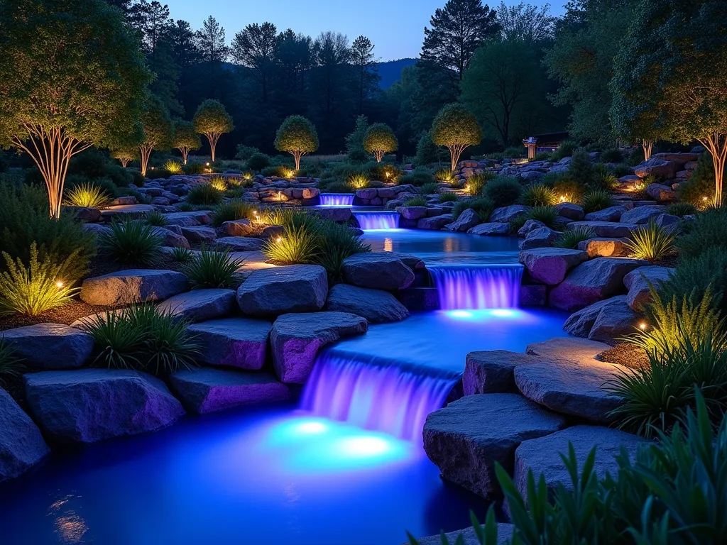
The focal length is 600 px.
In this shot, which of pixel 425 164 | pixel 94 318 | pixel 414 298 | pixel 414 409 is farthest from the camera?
pixel 425 164

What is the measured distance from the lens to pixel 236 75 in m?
58.8

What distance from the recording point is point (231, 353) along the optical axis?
6.85m

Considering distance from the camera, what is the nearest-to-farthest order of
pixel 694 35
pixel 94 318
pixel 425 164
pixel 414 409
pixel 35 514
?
pixel 35 514
pixel 414 409
pixel 94 318
pixel 694 35
pixel 425 164

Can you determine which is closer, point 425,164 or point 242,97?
point 425,164

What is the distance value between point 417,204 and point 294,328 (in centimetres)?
1402

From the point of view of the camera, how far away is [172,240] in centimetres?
1069

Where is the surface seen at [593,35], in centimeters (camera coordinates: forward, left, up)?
(2692, -1022, 1057)

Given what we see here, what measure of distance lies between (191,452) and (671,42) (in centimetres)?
1306

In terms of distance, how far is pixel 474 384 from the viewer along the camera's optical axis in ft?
18.8

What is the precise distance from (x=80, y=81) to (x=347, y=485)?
9.49m

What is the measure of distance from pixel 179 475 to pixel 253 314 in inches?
112

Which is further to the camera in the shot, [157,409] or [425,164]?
[425,164]

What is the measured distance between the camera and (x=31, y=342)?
6.18 metres

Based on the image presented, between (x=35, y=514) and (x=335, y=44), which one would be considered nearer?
(x=35, y=514)

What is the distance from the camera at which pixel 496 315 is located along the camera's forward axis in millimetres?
9117

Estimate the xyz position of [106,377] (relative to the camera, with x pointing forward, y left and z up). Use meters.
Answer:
(5.86, 2.49, -1.02)

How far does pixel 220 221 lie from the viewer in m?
14.3

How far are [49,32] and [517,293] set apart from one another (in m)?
9.16

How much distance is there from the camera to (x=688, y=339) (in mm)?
4531

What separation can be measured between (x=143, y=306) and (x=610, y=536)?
614cm

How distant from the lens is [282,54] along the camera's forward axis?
60.2 m

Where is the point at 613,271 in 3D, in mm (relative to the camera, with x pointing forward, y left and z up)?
(8773, -3630, 15)
